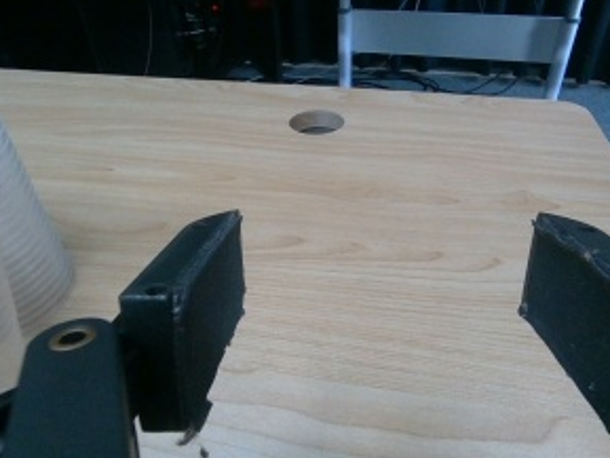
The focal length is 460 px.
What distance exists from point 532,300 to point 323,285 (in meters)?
0.16

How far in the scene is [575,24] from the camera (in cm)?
136.6

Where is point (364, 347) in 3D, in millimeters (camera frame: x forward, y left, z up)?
(219, -29, -57)

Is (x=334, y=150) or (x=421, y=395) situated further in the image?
(x=334, y=150)

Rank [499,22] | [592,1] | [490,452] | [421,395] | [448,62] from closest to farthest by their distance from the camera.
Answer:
[490,452]
[421,395]
[499,22]
[592,1]
[448,62]

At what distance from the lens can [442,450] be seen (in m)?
0.18

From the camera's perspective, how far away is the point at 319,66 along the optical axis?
219.4 centimetres

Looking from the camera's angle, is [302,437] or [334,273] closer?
[302,437]

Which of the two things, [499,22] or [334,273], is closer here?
[334,273]

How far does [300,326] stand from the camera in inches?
9.13

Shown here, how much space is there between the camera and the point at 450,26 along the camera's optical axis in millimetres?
1504

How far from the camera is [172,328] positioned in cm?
7.1

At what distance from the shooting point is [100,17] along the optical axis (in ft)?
4.85

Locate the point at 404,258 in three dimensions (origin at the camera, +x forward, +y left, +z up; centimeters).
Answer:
(26.6, -5.9, -1.7)

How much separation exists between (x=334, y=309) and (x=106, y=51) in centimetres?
158.6

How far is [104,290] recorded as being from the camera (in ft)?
0.86

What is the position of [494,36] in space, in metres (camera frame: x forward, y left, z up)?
(1.505, -0.648, 0.655)

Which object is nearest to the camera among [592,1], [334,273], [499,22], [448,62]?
[334,273]

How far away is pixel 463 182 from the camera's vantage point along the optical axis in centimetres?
32.6

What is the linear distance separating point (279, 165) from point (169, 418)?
0.29 m

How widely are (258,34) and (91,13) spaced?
1.990 feet

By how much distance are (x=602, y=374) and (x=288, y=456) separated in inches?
5.47

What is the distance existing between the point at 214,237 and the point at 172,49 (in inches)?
65.88
